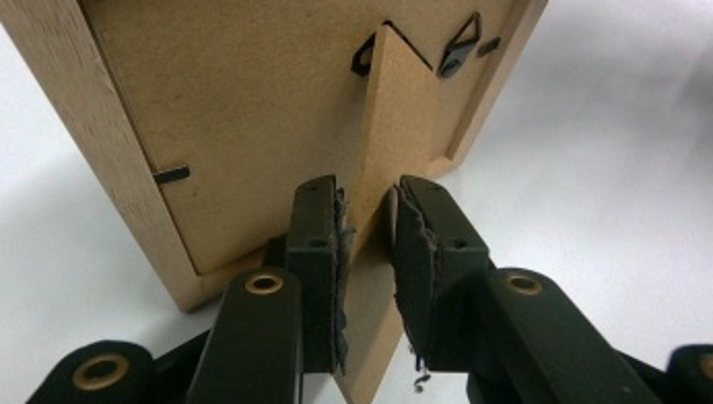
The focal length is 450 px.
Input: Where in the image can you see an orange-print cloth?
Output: Can't see any orange-print cloth
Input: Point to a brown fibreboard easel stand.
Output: (388, 139)
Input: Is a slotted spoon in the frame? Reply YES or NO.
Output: NO
